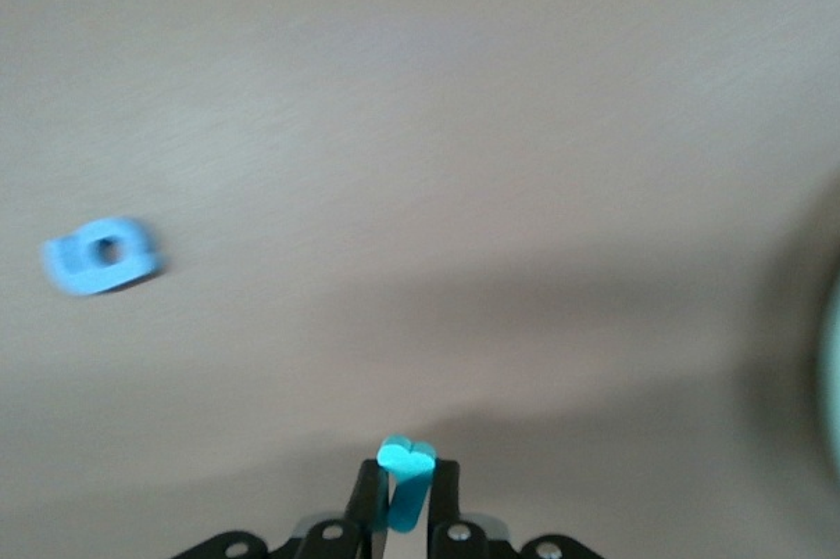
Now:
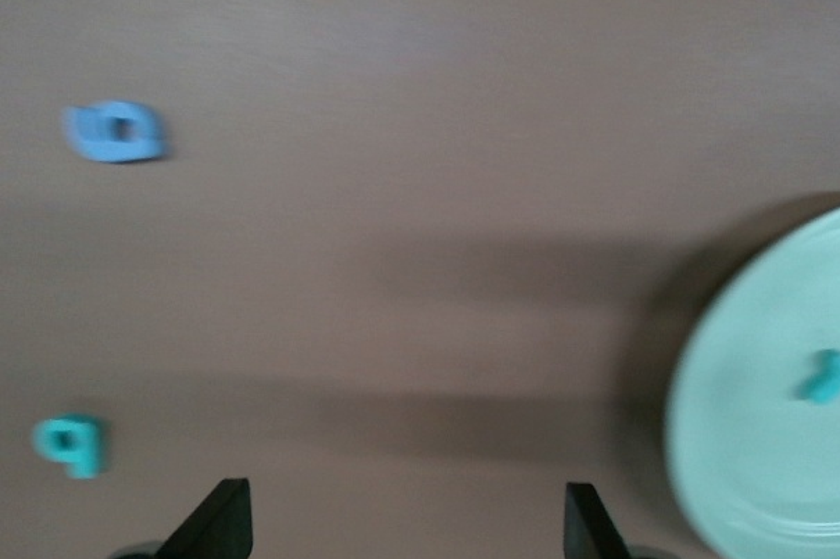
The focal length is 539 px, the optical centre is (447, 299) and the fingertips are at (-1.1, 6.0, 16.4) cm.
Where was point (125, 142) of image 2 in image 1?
[114, 264]
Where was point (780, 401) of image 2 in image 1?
out of view
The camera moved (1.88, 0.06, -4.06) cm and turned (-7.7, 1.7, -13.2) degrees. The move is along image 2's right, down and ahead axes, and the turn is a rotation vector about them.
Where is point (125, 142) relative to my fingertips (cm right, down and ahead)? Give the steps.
Match in image 1: (114, 264)
Lens distortion: small
With the camera's turn undone = (114, 264) rotated by (7.7, -1.7, 13.2) degrees = (108, 108)
Shift in y = 108 - 142 = -34 px
Pixels from centre = 108 - 299 = -191 px
Depth = (focal length · move down - pixels from centre · move ahead) / shift = (539 · 0.06 - (-191) · (-4.06)) / (-34) = (32.34 - 775.46) / (-34) = -743.12 / (-34) = 21.9 cm
Right of the camera ≈ -13.3 cm
Down from the camera ≈ -6.5 cm
Offset = (right, down, depth) - fingertips = (-13.3, -6.5, 21.9) - (-1.1, 6.0, 16.4) = (-12.2, -12.5, 5.5) cm
Is that point where the fingertips would close? no
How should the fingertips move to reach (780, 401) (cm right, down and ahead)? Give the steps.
Match in image 1: out of view, so can't triangulate
Depth by eye ≈ 25.8 cm
Right of the camera ≈ 16.1 cm
Down from the camera ≈ 5.0 cm
Offset = (right, down, depth) - fingertips = (16.1, 5.0, 25.8) - (-1.1, 6.0, 16.4) = (17.2, -1.0, 9.4) cm
Is that point where the fingertips would close? no
